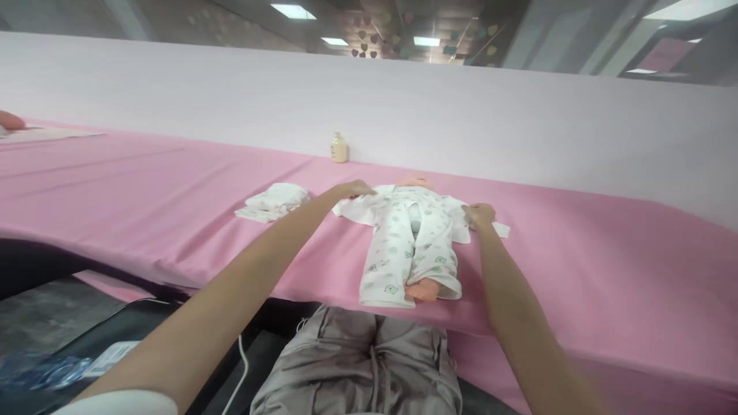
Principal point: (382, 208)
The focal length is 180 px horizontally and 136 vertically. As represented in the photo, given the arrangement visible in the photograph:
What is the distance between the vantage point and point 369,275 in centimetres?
30.3

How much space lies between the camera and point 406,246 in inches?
13.57

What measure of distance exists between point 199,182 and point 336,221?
508mm

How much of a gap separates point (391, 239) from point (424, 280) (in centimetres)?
10.7

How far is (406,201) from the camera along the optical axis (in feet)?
1.373

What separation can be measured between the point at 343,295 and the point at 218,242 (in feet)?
1.011

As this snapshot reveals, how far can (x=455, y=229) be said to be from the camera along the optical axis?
49.3 centimetres

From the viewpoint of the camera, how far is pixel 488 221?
0.405 m

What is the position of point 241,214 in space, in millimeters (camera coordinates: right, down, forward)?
(-356, 20, 452)

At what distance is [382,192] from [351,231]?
168mm

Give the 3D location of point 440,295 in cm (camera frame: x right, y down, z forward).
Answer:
(9.5, 19.1, 30.0)

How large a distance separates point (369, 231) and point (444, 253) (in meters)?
0.183

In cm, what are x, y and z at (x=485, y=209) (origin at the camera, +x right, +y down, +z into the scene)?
(25.0, 0.3, 43.8)

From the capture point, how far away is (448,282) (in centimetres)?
30.2

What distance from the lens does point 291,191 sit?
504 mm

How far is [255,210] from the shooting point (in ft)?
1.484

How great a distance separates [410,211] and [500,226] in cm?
28.5

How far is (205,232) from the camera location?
0.388m
